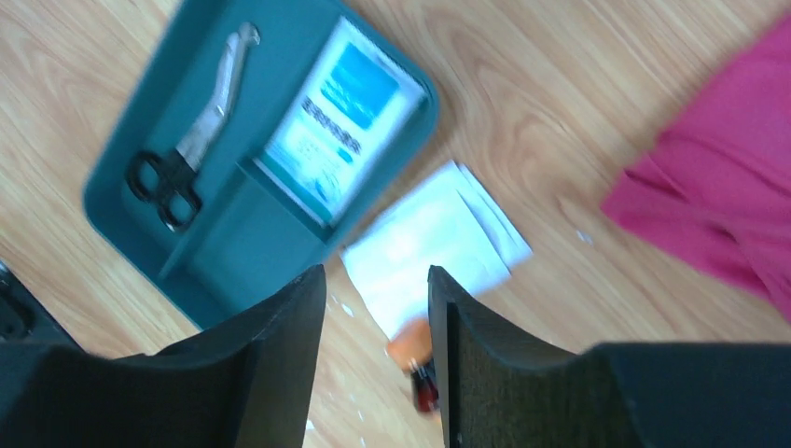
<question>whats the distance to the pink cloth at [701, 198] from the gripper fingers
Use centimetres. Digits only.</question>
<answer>14.5</answer>
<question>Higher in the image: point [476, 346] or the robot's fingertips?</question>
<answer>the robot's fingertips</answer>
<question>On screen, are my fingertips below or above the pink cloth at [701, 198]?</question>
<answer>below</answer>
